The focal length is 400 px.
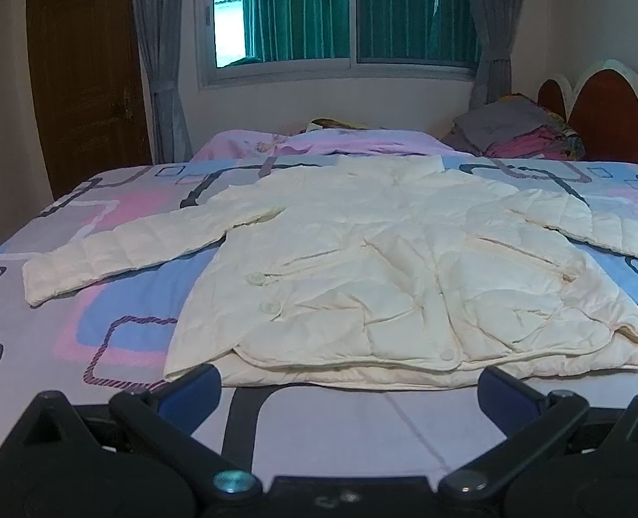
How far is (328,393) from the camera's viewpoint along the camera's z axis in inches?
12.87

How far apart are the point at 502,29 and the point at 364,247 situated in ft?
6.83

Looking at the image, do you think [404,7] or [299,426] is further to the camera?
[404,7]

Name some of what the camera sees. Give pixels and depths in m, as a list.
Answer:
- brown door [86, 70]: 1.921 m
- cream quilted jacket [393, 281]: 0.420 m
- bed [17, 340]: 0.385 m
- red headboard [620, 123]: 1.302 m

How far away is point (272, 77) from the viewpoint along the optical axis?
2060mm

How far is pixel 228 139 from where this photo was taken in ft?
4.72

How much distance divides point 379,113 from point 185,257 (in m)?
1.88

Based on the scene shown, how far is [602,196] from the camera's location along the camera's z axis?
715 millimetres

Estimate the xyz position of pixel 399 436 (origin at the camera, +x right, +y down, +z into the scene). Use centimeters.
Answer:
(6.1, 13.9, 28.4)

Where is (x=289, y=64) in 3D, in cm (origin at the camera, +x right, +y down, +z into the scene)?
(-18.1, -109.0, 203.4)

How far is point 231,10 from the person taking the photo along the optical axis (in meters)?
1.90

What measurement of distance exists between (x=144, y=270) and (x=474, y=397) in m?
0.44

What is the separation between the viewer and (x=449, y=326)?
0.35m

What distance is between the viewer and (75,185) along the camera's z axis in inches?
90.44

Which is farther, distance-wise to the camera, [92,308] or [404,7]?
[404,7]

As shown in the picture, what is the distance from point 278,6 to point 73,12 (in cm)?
129.0

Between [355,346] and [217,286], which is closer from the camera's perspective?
[355,346]

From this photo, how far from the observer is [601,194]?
0.72 metres
